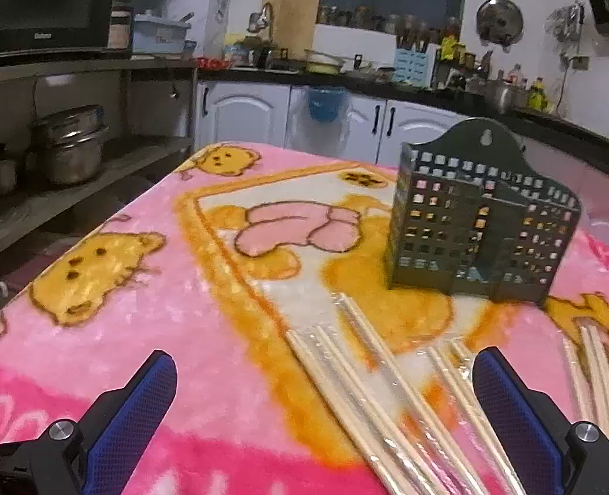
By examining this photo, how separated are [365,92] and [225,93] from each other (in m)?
0.610

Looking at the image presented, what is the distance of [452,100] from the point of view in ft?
4.581

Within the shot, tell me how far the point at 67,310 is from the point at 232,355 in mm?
142

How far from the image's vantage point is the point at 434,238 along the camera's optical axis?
0.299 metres

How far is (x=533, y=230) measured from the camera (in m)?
0.282

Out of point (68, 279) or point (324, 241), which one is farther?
point (324, 241)

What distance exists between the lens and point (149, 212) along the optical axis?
1.362ft

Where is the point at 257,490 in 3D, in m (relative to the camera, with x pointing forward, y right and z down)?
(0.143, -0.024, 0.115)

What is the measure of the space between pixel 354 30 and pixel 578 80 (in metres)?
1.247

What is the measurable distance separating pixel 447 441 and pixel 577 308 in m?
0.265

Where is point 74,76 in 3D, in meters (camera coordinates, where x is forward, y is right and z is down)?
(1.107, -0.913, -0.679)

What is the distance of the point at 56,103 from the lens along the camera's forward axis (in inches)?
41.08

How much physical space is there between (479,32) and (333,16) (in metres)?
0.855

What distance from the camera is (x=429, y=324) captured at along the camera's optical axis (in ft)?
0.906

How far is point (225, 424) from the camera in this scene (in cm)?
17.7

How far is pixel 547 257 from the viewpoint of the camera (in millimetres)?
291

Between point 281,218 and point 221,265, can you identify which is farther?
point 281,218

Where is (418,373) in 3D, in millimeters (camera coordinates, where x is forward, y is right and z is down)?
(226, 77, 85)

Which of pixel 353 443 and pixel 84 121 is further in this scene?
pixel 84 121

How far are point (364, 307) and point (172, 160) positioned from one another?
59.21 inches

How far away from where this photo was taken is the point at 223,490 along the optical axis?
140mm

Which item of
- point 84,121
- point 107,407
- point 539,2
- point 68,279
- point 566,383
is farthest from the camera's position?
point 539,2

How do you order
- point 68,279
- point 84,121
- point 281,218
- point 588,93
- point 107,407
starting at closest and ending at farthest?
point 107,407 < point 68,279 < point 281,218 < point 84,121 < point 588,93
